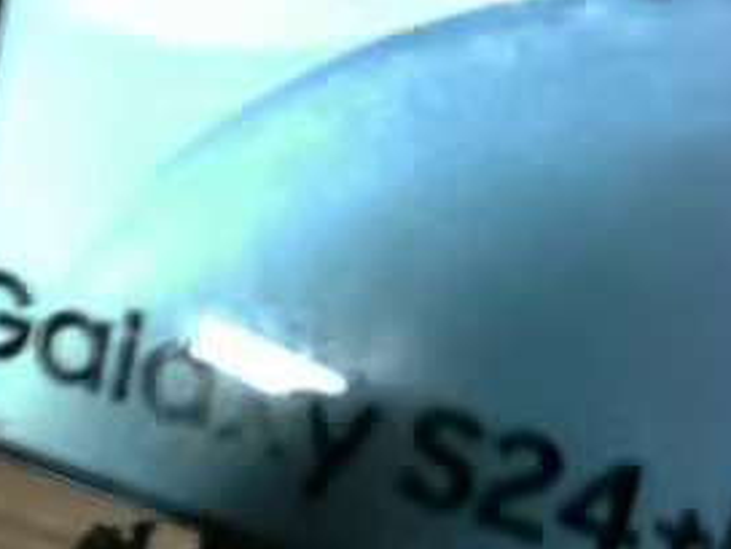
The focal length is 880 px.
Q1. Distance of the spot at column 213, row 111 from the lens (inches)?
A1. 2.8

Q2. how far between the spot at column 213, row 111 and the spot at column 60, row 294
Report lengths in inches.
A2. 0.8

Q3. If I'm looking through this camera, how far away is the spot at column 200, row 429 (inches)?
A3. 2.9

Q4. Please determine how far apart the spot at column 675, row 305 and the spot at column 404, row 44 are. Report lengths in inches.
A4. 1.1

Q5. Camera distance of the spot at column 1, row 192 (inches)?
A5. 2.9

Q6. Need depth of the spot at column 60, row 294 from the camera. Report lengths in inches.
A6. 2.9

Q7. Work out how far the spot at column 468, row 316 is from the camera's viewpoint. Report lengths in inches.
A7. 2.7

